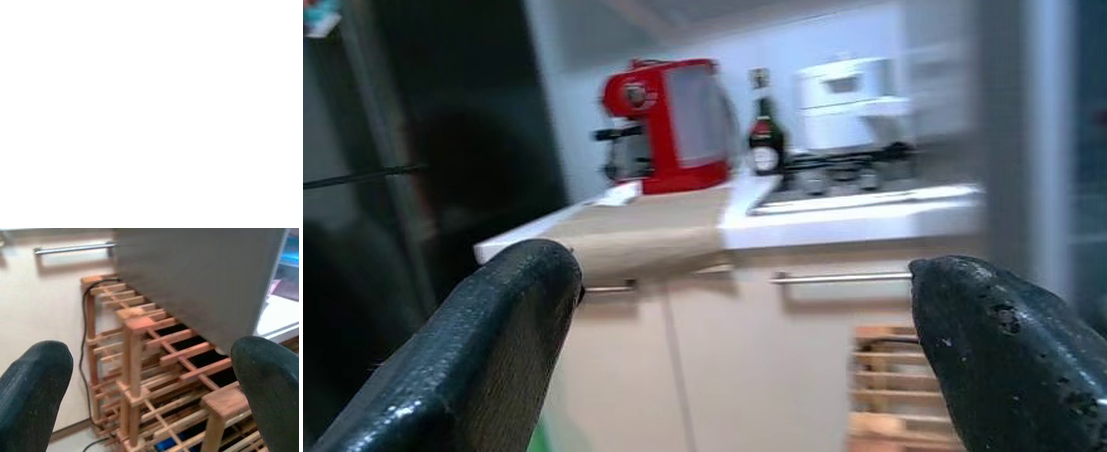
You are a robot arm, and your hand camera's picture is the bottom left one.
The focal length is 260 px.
What is the distance between the camera and the spot at pixel (x=264, y=270)? Tell me briefly.
Answer: It's 340 millimeters away.
Estimate how far from the lens the spot at pixel (x=292, y=329) is. Tell me briefly.
Answer: 468 millimeters.
Estimate how far from the lens the spot at pixel (x=293, y=336) is. Tell me briefly.
Answer: 476 millimeters.
How much further from the lens than the spot at pixel (x=258, y=364) is the spot at pixel (x=63, y=279)? Tell me briefly.
Answer: By about 543 millimeters.
